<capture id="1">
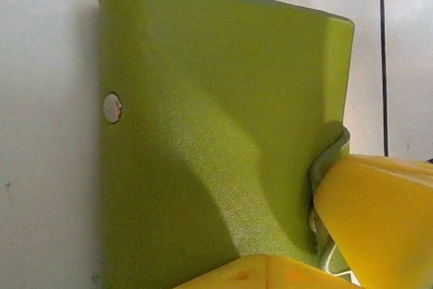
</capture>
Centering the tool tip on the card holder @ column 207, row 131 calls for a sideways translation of 1.2 cm to the left.
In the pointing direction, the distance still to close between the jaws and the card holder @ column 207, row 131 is 0.7 cm.
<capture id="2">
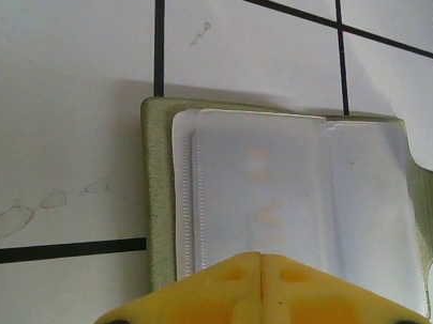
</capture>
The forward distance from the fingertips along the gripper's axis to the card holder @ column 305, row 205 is 6.5 cm.
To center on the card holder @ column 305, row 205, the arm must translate right.
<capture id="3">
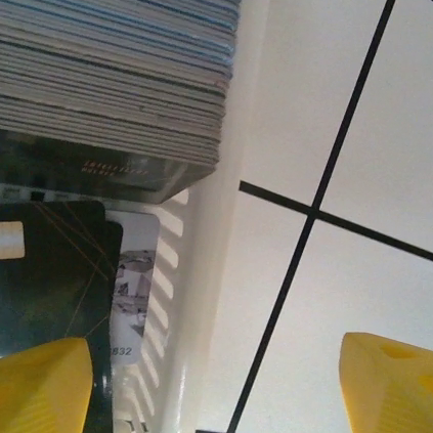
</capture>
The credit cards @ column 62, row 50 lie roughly 7.2 cm from the fingertips.
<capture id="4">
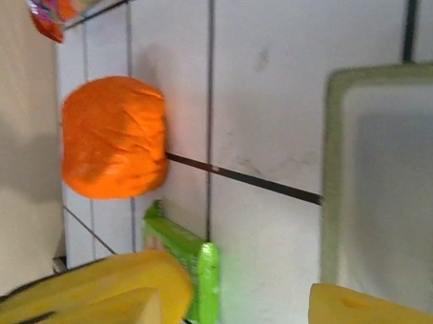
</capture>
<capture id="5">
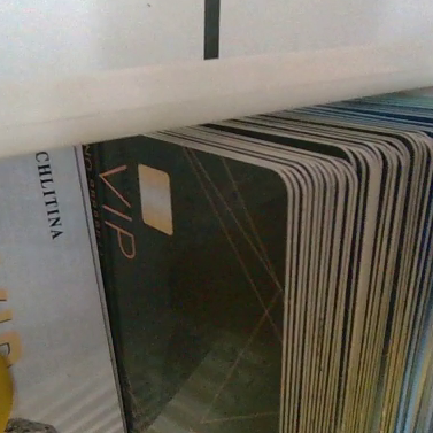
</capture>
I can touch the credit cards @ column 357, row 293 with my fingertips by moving 1.8 cm to the right, 3.1 cm up and 1.5 cm back.
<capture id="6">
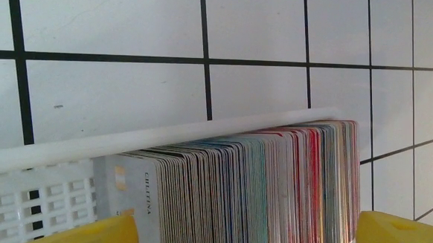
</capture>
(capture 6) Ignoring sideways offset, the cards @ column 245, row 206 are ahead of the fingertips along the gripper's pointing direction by 4.2 cm.
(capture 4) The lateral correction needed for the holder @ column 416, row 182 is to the right.
